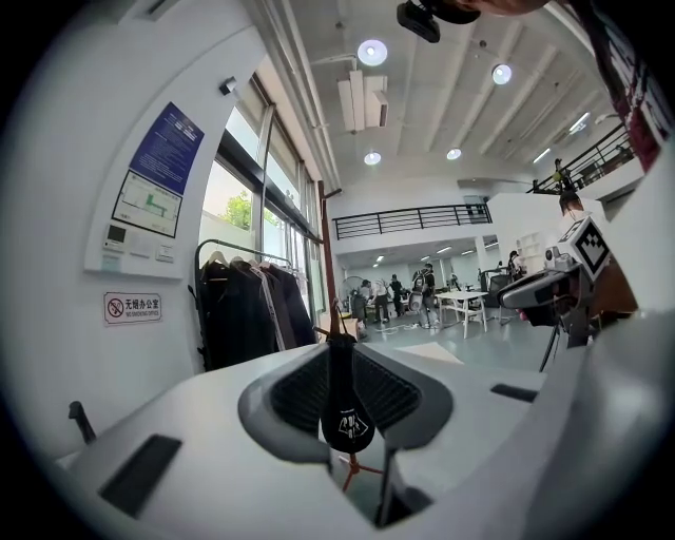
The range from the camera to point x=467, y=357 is 1.7 meters.
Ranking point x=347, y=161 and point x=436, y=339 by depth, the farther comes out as point x=347, y=161.
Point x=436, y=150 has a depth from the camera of 4.3 meters.
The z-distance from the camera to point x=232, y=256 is 0.9 meters.
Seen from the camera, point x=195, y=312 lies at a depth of 0.6 meters.
